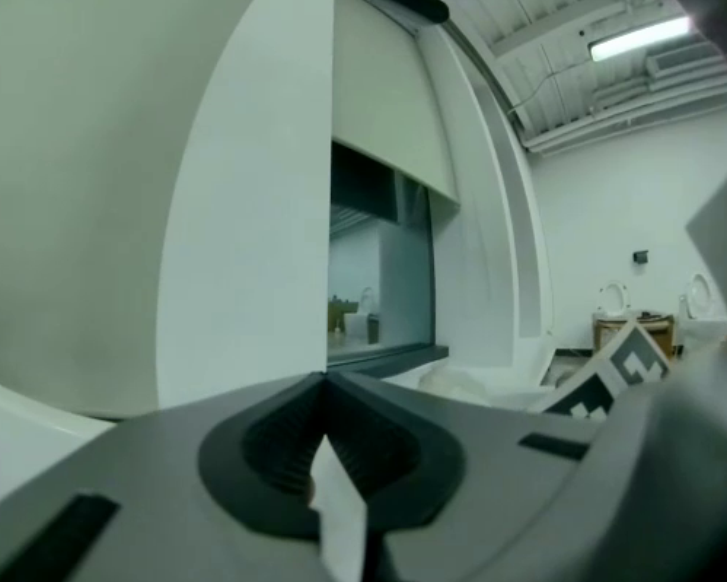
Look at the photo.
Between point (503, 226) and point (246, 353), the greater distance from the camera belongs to point (503, 226).
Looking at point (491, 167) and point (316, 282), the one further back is point (491, 167).
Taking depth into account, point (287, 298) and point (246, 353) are 0.084 m apart.
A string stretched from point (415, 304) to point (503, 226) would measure 0.541 m.
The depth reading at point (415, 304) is 1.124 m.
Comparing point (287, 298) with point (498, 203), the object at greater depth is point (498, 203).
